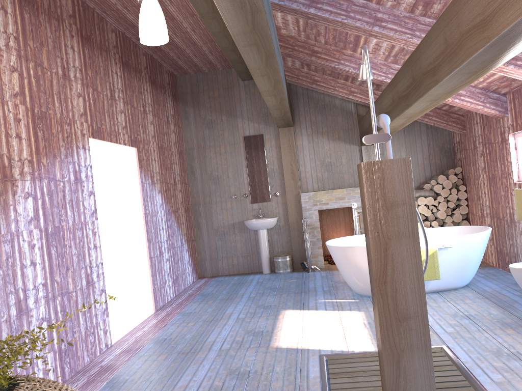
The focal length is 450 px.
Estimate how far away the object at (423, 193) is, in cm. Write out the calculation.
Endpoints: (414, 193), (435, 193)
True size ≈ 32.5 cm
Apparent size = 435 - 414 = 21 px
Depth = focal length * true size / apparent size = 450 * 32.5 / 21 = 696.4 cm
